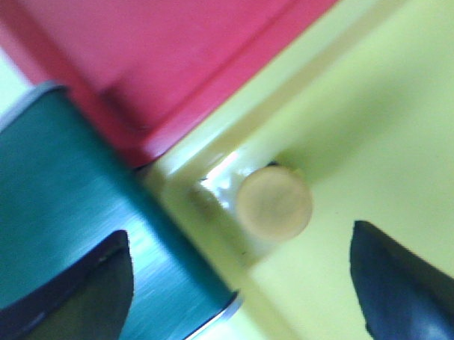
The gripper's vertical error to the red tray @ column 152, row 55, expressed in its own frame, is 4.4 centimeters up.
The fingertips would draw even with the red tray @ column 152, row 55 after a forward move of 16.8 centimeters.
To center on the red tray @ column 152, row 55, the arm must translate left.
